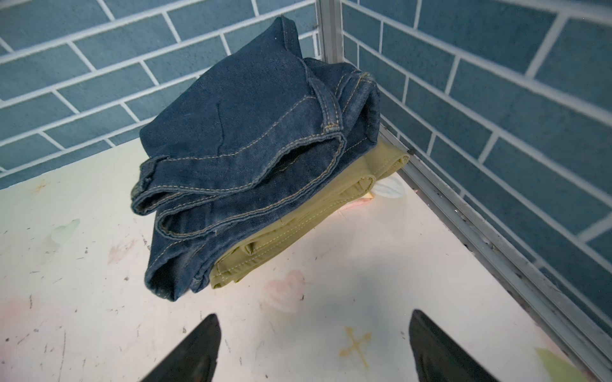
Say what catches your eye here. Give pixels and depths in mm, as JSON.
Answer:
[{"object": "metal rail", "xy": [464, 212], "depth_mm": 256}]

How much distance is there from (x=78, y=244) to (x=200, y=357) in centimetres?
29.3

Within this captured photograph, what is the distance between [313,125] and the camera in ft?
0.48

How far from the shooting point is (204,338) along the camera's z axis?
0.08 m

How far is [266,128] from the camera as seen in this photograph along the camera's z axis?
18.0cm

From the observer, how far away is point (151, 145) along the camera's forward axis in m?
0.24

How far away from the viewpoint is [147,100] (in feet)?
1.19

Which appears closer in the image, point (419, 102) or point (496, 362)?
point (496, 362)

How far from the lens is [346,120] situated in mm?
165

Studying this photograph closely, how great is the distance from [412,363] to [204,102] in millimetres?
318

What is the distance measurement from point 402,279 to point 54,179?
508 millimetres

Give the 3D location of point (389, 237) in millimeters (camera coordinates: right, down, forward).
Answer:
(74, 33, 202)

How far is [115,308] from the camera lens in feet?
0.66

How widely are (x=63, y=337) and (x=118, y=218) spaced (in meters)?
0.12

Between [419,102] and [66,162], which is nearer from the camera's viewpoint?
[419,102]

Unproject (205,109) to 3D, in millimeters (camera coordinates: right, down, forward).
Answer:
(-126, -100, 257)

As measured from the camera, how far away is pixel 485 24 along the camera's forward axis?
0.17 metres

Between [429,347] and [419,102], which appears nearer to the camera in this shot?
[429,347]
